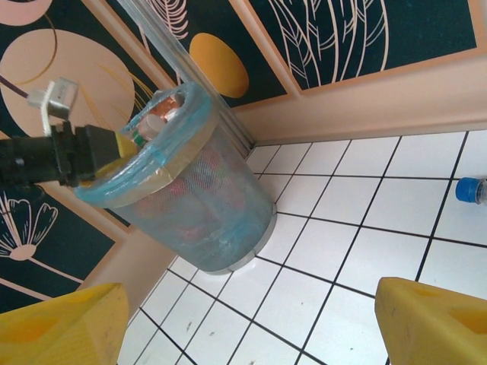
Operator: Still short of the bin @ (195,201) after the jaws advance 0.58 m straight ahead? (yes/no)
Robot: No
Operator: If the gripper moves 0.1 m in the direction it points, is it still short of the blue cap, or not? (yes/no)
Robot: Yes
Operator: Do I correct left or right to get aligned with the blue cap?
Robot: Right
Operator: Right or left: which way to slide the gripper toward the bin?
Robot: Left
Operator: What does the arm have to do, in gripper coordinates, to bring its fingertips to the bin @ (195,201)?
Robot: Left by 0.076 m, then down by 0.154 m, then forward by 0.330 m
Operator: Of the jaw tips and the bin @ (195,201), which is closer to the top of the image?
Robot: The bin @ (195,201)
